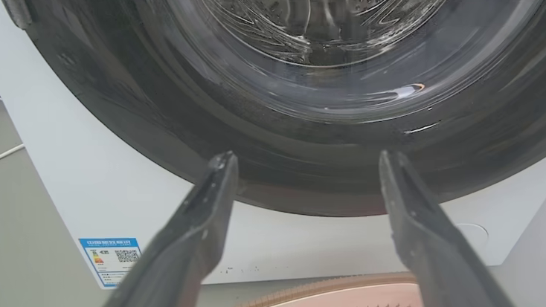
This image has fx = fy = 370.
<question>what depth is the spot at (274,53) at</question>
<answer>~36.6 cm</answer>
<question>Quick one: the spot at (405,78) or the spot at (262,293), which is farther out from the camera?</question>
<answer>the spot at (262,293)</answer>
<question>the spot at (149,152) vs the spot at (68,262), which is further away</question>
<answer>the spot at (68,262)</answer>
<question>please estimate depth for the spot at (451,164)</question>
<answer>~33.6 cm</answer>
